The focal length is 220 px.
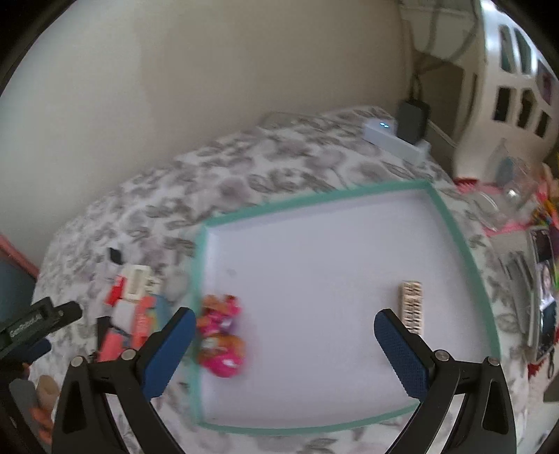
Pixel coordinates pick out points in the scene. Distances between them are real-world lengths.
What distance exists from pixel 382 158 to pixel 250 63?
0.336 meters

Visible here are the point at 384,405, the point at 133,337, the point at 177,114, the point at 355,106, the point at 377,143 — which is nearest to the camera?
the point at 384,405

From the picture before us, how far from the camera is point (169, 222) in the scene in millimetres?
320

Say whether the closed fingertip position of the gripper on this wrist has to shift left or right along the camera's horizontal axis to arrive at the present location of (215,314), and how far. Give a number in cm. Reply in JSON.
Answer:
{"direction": "left", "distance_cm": 6.5}

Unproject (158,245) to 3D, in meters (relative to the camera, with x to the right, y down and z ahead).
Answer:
(-0.188, -0.001, 0.287)

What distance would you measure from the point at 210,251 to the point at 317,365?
180mm

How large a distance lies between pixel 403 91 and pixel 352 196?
427 millimetres

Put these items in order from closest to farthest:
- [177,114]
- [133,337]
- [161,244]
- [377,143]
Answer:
[133,337] < [161,244] < [377,143] < [177,114]

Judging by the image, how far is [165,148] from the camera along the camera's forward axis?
45.0cm

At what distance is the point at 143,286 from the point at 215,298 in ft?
0.401

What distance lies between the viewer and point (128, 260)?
29.9cm

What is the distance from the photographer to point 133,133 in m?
0.391

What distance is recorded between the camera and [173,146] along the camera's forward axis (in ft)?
1.481

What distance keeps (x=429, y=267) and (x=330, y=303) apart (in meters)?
0.118

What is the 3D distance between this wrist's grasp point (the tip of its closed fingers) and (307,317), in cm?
8.0

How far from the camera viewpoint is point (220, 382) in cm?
17.8

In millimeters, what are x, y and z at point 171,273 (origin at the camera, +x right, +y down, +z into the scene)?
(-154, 38, 265)

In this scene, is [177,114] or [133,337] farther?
[177,114]

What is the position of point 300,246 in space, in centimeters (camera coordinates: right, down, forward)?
(1.9, 0.0, 24.2)

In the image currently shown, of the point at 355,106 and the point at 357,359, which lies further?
the point at 355,106

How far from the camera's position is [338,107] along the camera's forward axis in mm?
428

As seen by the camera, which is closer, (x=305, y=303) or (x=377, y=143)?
(x=305, y=303)

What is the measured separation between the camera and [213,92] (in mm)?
368

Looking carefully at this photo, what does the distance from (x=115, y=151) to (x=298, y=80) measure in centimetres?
50.5

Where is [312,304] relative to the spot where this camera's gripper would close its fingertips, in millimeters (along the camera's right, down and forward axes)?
(27, 21, 75)

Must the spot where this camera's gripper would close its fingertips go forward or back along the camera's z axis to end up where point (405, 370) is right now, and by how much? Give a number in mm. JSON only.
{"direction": "back", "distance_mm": 62}

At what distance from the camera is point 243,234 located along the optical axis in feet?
0.878
